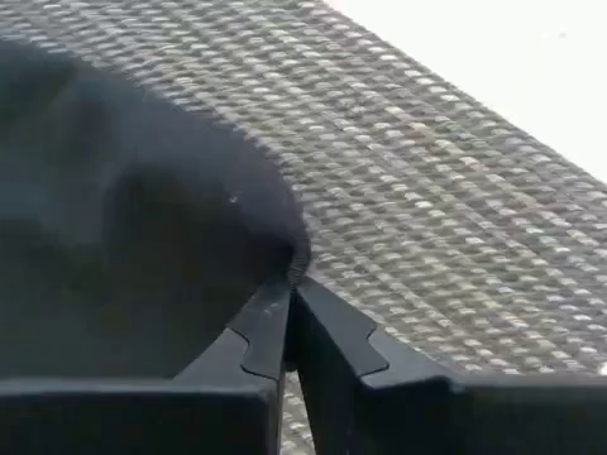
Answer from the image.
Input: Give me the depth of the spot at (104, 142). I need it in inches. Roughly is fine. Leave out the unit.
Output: 6
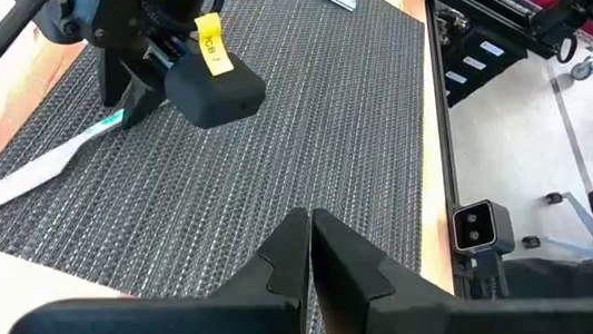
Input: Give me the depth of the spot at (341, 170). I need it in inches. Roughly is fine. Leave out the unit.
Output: 14
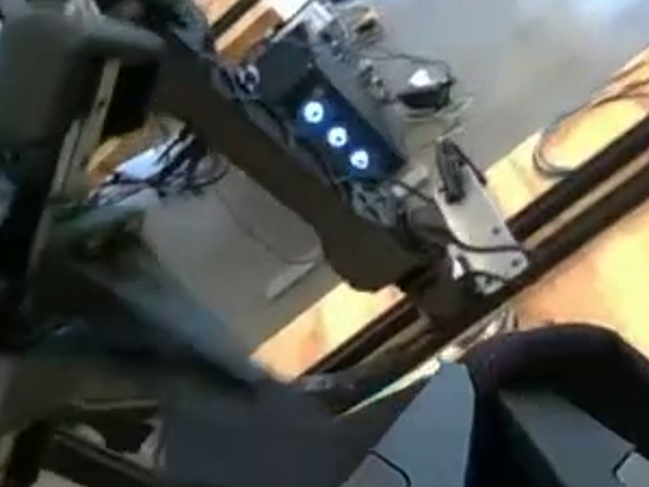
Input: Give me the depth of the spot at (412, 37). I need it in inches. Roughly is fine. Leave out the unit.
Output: 118
